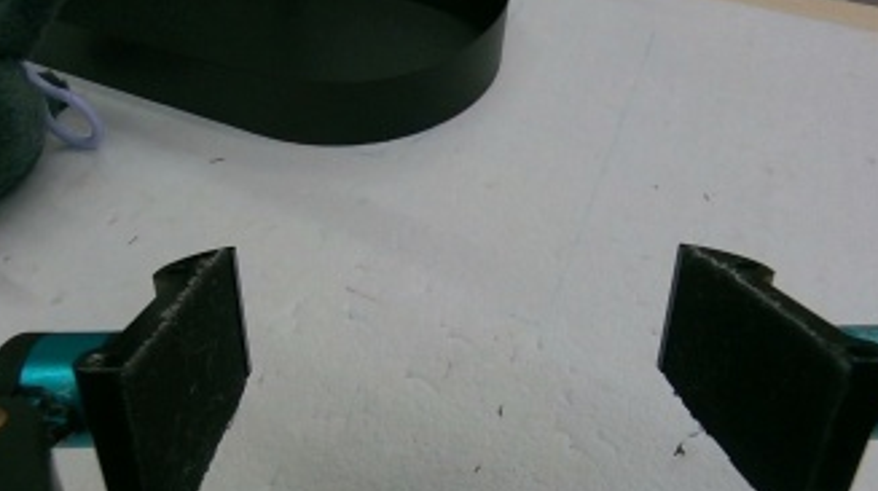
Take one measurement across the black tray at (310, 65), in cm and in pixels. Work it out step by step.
True span ~ 20.6 cm
Edges: (57, 68), (498, 68)
Apparent span = 498 - 57 = 441 px
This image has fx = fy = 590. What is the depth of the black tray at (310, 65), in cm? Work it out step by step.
Depth = focal length * true span / apparent span = 590 * 20.6 / 441 = 27.6 cm
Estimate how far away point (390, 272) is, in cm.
20.3
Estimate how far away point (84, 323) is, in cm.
19.2
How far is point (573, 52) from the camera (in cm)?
28.7
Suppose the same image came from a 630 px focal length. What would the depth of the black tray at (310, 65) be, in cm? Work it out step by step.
Depth = focal length * true span / apparent span = 630 * 20.6 / 441 = 29.4 cm
